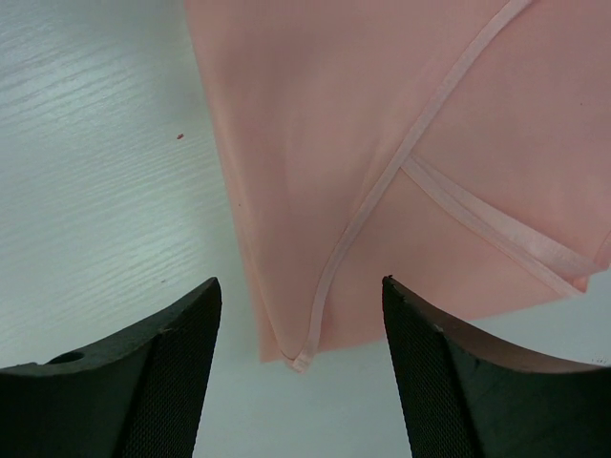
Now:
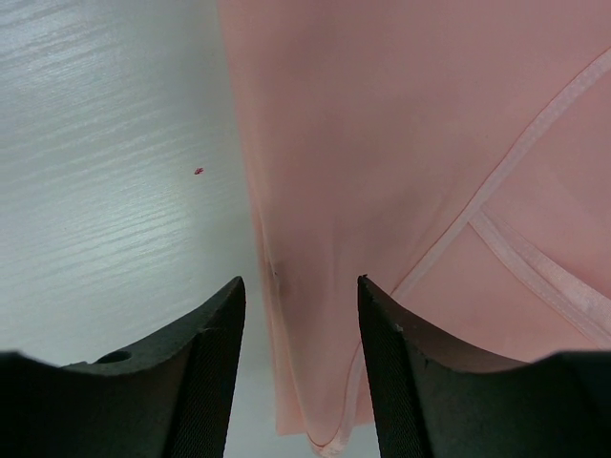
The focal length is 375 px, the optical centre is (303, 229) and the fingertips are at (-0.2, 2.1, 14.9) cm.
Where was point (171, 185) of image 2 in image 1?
[159, 149]
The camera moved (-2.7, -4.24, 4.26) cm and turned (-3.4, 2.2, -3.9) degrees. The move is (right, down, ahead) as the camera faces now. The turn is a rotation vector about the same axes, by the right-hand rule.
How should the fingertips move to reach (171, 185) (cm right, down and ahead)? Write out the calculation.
Match in image 1: (159, 149)
Lens distortion: small
Corrected for the turn = (159, 149) rotated by (3.4, -2.2, 3.9) degrees = (147, 113)
Disparity in y = 113 - 185 = -72 px
Pixels from centre = 113 - 229 = -116 px
Depth = (focal length * move down - pixels from centre * move ahead) / disparity = (375 * (-4.24) - (-116) * 4.26) / (-72) = (-1590 - (-494.16)) / (-72) = -1095.84 / (-72) = 15.2 cm
Right of the camera = (x - centre x) * depth / focal length = (171 - 303) * 15.2 / 375 = -5.4 cm
Down from the camera = (y - centre y) * depth / focal length = (185 - 229) * 15.2 / 375 = -1.8 cm
From the fingertips = (right, down, depth) - fingertips = (-5.4, -1.8, 15.2) - (-0.2, 2.1, 14.9) = (-5.2, -3.9, 0.3) cm
Between the fingers? no
